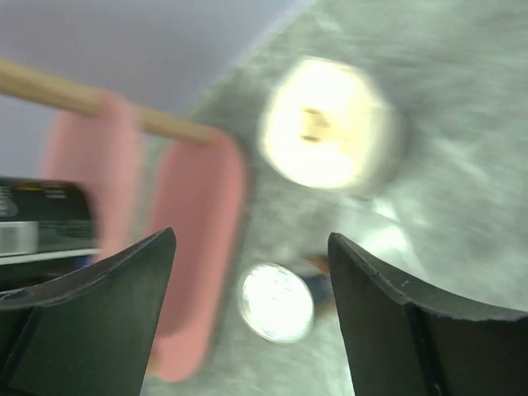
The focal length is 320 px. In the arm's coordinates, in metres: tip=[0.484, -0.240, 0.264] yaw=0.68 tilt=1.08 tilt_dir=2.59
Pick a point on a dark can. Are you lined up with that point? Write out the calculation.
Dark can: pixel (46, 220)
Where the gripper would land if lowered straight down: (374, 236)
Gap right in the picture ~ -0.220 m
Gap up in the picture ~ 0.009 m
Picture right, in the arm's axes = (cos(yaw), sin(yaw)) = (cos(0.68), sin(0.68)) = (0.778, 0.629)
Picture up, in the arm's axes = (-sin(yaw), cos(yaw)) = (-0.629, 0.778)
Move = gap right * picture right + gap up * picture up = -0.220 * (0.778, 0.629) + 0.009 * (-0.629, 0.778) = (-0.177, -0.131) m
New position = tip + move = (0.484, -0.240) + (-0.177, -0.131) = (0.307, -0.371) m
Length of the move = sqrt((-0.177)**2 + (-0.131)**2) = 0.220 m
Lined up (within 0.02 m)? 0.220 >= 0.02, so no
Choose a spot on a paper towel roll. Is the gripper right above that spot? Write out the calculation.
Paper towel roll: pixel (331, 131)
Where the gripper would land if lowered straight down: (374, 236)
Gap right in the picture ~ -0.005 m
Gap up in the picture ~ 0.085 m
Picture right, in the arm's axes = (cos(yaw), sin(yaw)) = (cos(0.68), sin(0.68)) = (0.778, 0.629)
Picture up, in the arm's axes = (-sin(yaw), cos(yaw)) = (-0.629, 0.778)
Move = gap right * picture right + gap up * picture up = -0.005 * (0.778, 0.629) + 0.085 * (-0.629, 0.778) = (-0.057, 0.063) m
New position = tip + move = (0.484, -0.240) + (-0.057, 0.063) = (0.427, -0.177) m
Length of the move = sqrt((-0.057)**2 + 0.063**2) = 0.085 m
Lined up (within 0.02 m)? 0.085 >= 0.02, so no
